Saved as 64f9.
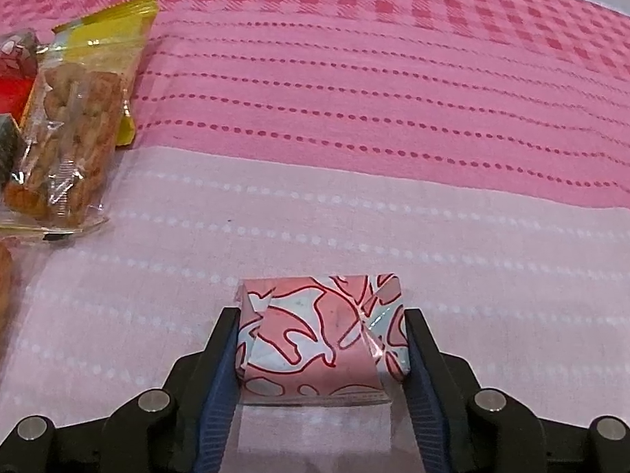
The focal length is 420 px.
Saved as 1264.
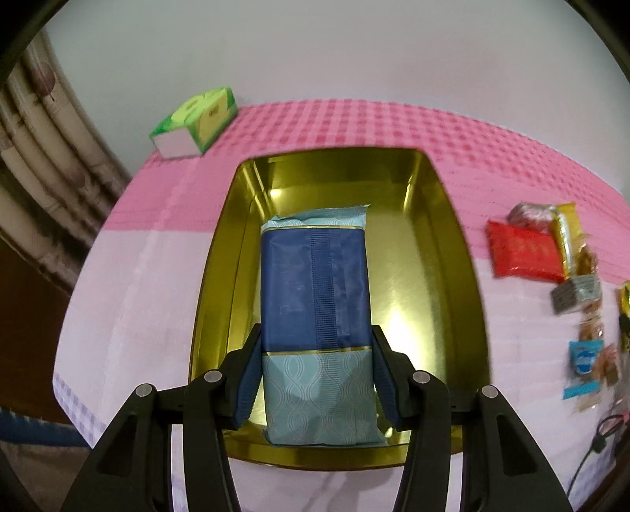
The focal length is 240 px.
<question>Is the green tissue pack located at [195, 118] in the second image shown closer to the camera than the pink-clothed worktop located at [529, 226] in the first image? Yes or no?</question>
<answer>no</answer>
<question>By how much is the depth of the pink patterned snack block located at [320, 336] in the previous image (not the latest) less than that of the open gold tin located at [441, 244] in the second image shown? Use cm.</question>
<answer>7.4 cm</answer>
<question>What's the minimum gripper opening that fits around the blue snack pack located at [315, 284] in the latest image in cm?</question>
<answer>4.9 cm</answer>
